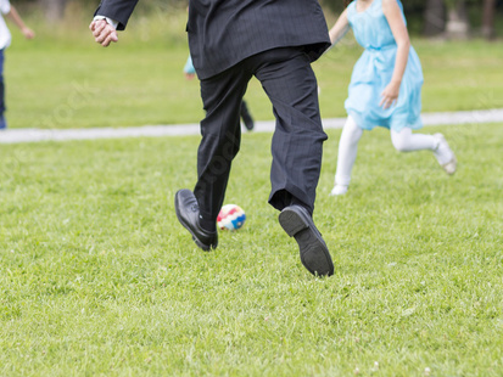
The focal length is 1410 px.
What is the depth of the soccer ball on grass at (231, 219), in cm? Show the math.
Edges: (216, 218), (246, 218)
Physical span: about 18.5 cm
Apparent span = 246 - 216 = 30 px
Distance from the camera = focal length * physical span / apparent span = 1410 * 18.5 / 30 = 869.5 cm
